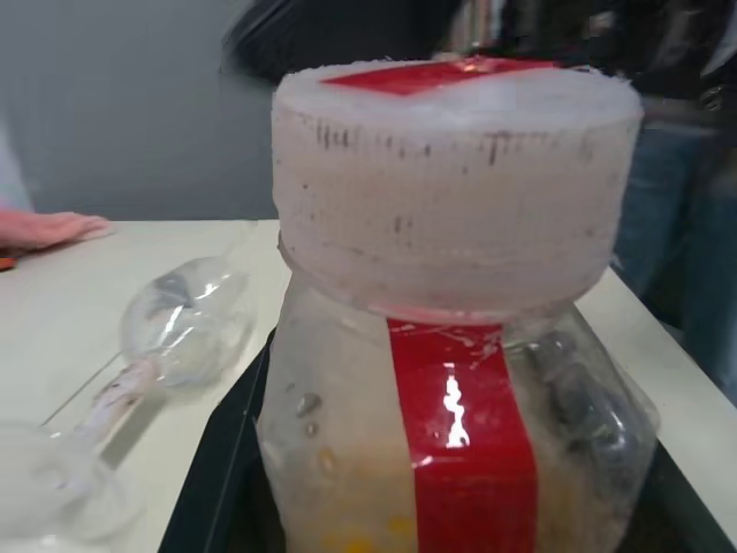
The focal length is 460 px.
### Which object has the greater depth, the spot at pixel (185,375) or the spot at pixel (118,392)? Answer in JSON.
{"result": "spot at pixel (185,375)"}

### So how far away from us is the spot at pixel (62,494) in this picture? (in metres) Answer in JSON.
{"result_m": 0.217}

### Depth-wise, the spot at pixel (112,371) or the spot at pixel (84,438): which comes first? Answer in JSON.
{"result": "spot at pixel (84,438)"}

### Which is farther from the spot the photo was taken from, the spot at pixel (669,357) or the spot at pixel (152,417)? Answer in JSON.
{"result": "spot at pixel (669,357)"}

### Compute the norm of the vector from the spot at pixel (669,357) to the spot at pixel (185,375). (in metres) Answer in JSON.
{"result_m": 0.333}

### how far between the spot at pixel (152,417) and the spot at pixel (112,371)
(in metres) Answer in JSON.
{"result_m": 0.066}

